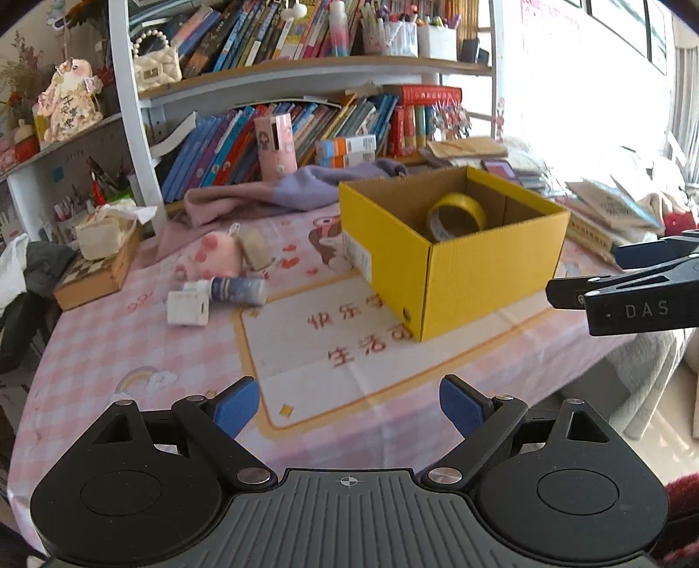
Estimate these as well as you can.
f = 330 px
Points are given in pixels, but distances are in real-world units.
How far is pixel (252, 204) to pixel (541, 186)? Use a full sentence. Pixel (252, 204) and pixel (541, 186) sit about 28 inches from each other.
closer to camera: pixel (218, 39) or pixel (608, 179)? Use a full sentence. Between pixel (218, 39) and pixel (608, 179), the one more in the foreground is pixel (218, 39).
which one closer to camera, pixel (573, 491) or pixel (252, 204)? Use a full sentence. Of pixel (573, 491) and pixel (252, 204), the shallower in depth is pixel (573, 491).
Estimate how far pixel (573, 491) lies from pixel (608, 179) in the physical scene. Use a full sentence. The estimated distance from pixel (573, 491) to pixel (608, 179) is 70 inches.
How far away from the viewer does pixel (541, 186) sit? Use a full sentence. Judging by eye, pixel (541, 186) is 27 inches from the camera.
How far into the scene is pixel (509, 266), counting from the camera? Use a full sentence. The distance from the camera to pixel (509, 266) is 13 inches.
Say the depth of pixel (429, 146). Use a full sentence. Judging by eye, pixel (429, 146) is 29 inches from the camera.
